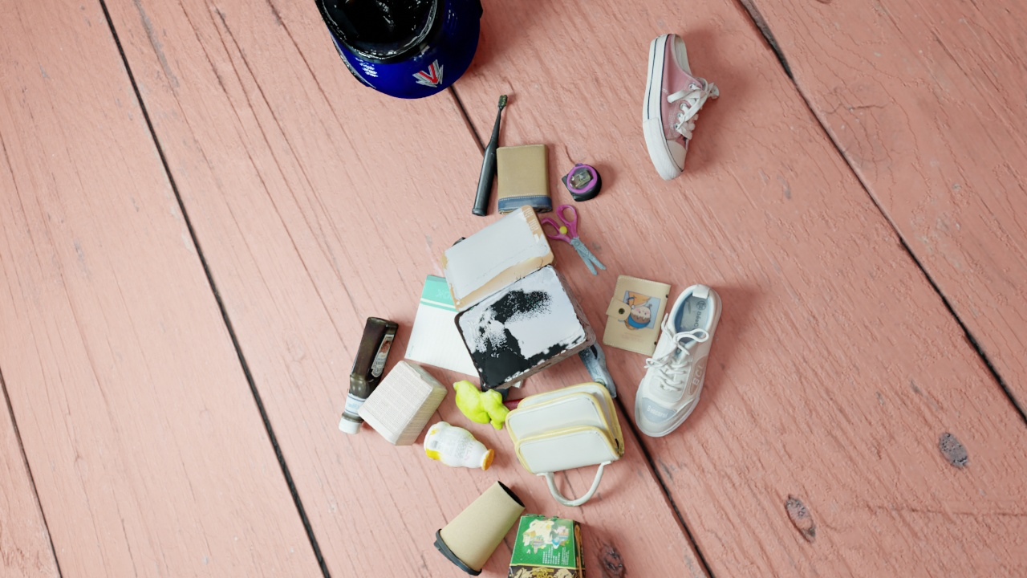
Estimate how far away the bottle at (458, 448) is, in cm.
117.4
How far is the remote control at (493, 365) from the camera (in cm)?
117.9
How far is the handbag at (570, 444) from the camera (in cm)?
110.9
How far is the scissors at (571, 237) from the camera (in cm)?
119.5
